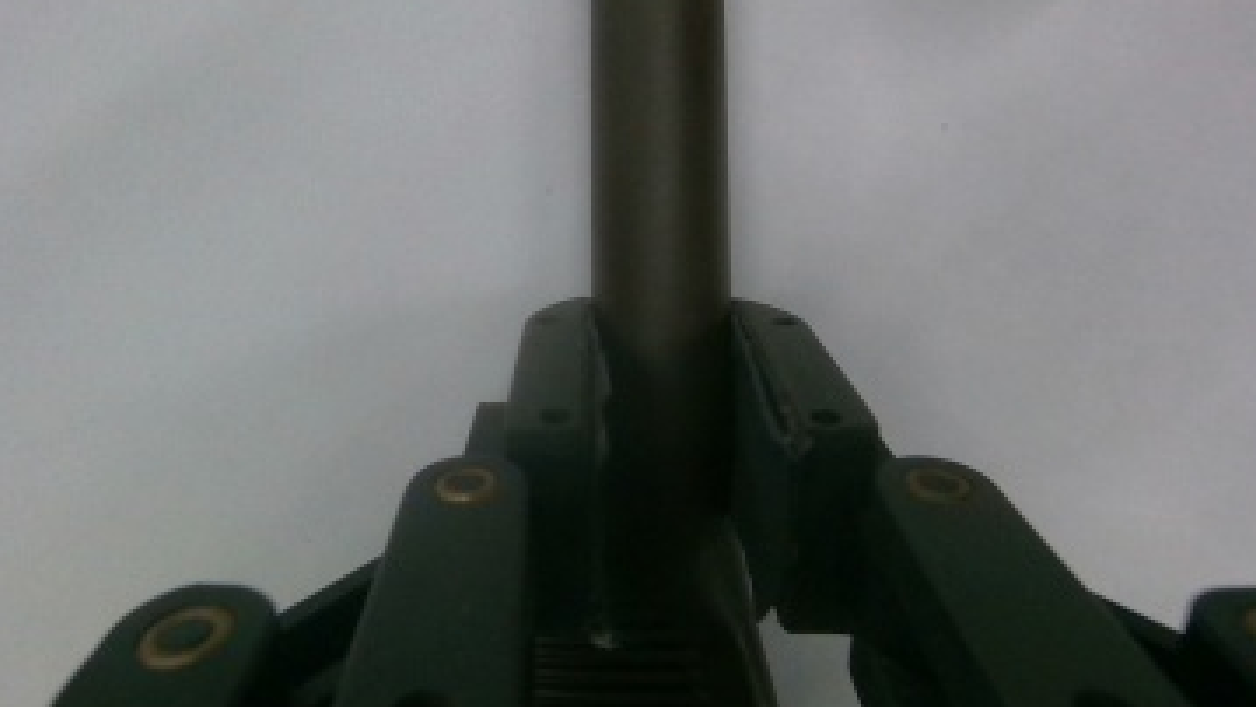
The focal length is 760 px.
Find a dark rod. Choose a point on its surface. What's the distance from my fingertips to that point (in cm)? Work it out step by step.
Where the fingertips would meet: at (653, 369), depth ≈ 11.4 cm
Dark rod: at (662, 292), depth ≈ 8.5 cm
Ahead = object depth − fingertip depth = 8.5 − 11.4 = -2.9 cm
Right of the fingertips ≈ -0.1 cm
Down from the fingertips ≈ -1.0 cm
Straight-line distance = √(ahead² + right² + down²) = √((-2.9)² + (-0.1)² + (-1.0)²) = 3.1 cm
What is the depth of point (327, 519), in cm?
10.7
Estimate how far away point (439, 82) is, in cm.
11.4
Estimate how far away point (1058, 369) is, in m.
0.12
